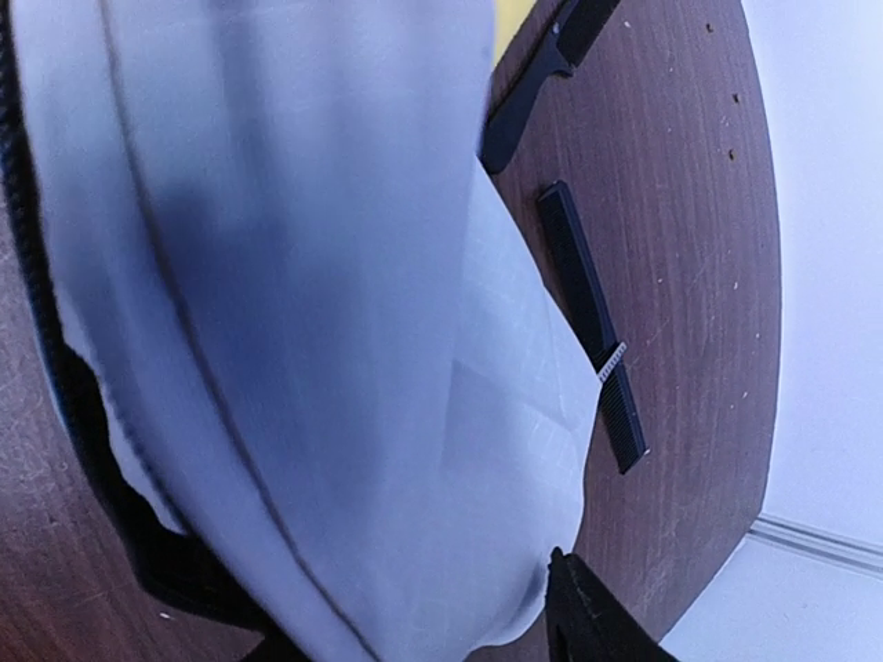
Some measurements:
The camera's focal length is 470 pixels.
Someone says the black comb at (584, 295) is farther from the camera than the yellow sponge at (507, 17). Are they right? Yes.
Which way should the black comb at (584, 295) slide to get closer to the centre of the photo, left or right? Left.
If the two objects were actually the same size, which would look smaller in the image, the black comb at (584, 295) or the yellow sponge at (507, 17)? The black comb.
